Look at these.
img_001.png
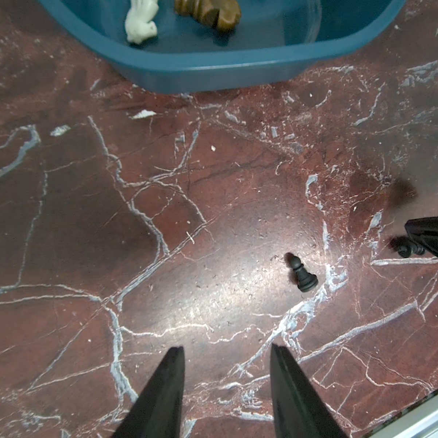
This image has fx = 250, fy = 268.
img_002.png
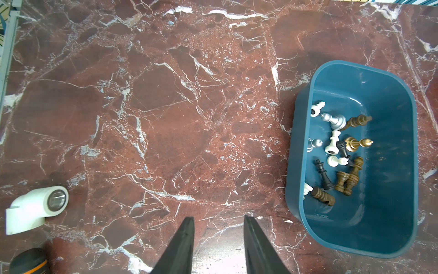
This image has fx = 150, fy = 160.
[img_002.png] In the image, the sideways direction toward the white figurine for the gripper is right.
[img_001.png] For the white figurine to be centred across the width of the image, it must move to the right.
